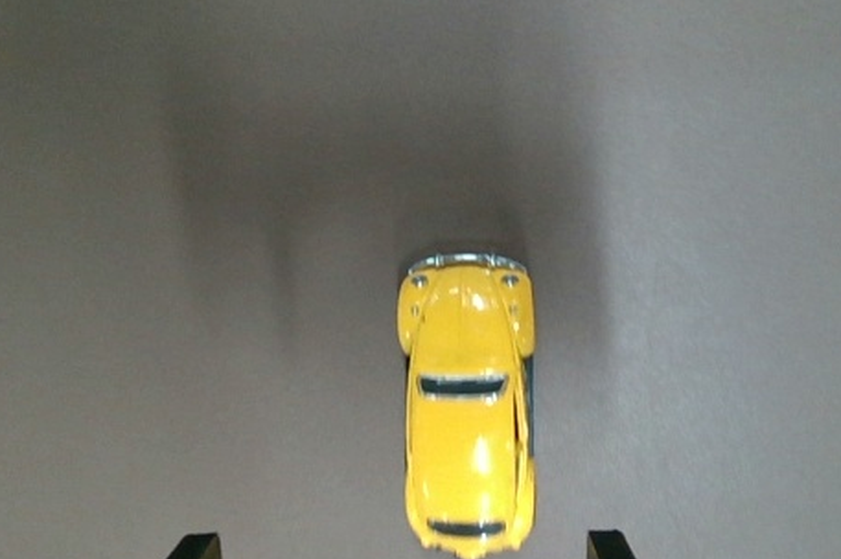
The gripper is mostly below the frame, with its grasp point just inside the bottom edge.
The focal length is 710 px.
Measure how far the car is from the gripper's fingertips. (Unit: centimetres) Round it. Write numbers in words.
six centimetres
